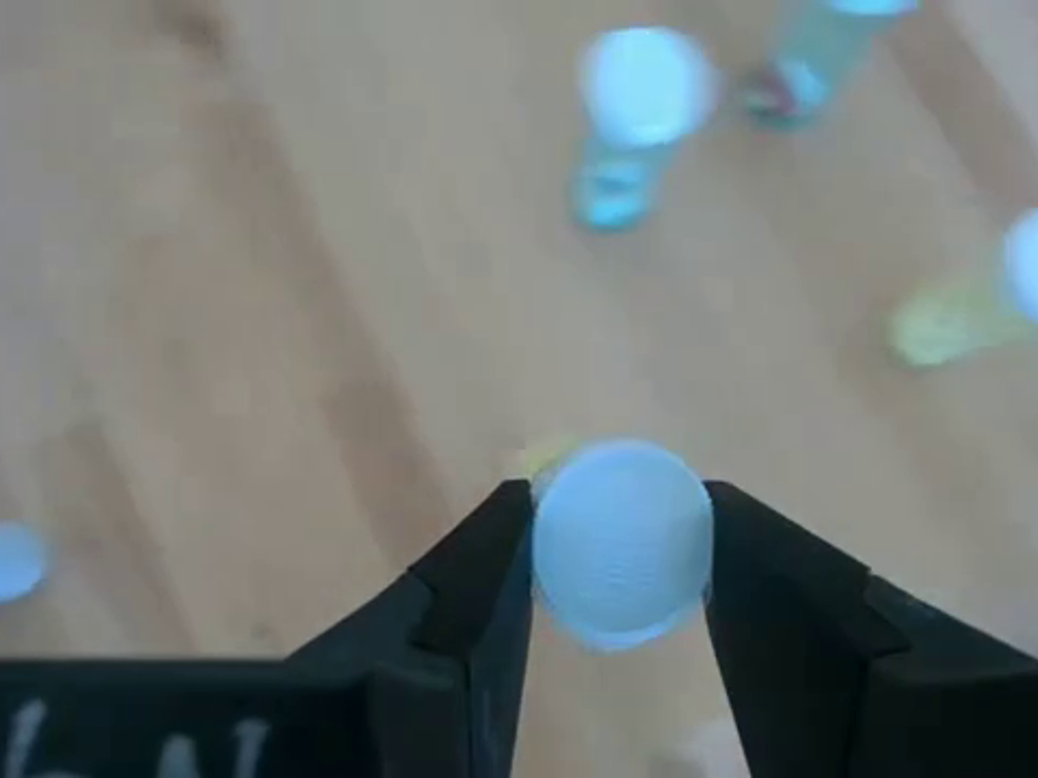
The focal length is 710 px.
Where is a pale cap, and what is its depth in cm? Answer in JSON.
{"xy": [621, 567], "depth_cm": 9.1}
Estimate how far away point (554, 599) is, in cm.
9.0
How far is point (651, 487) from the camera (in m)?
0.092
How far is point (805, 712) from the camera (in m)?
0.074
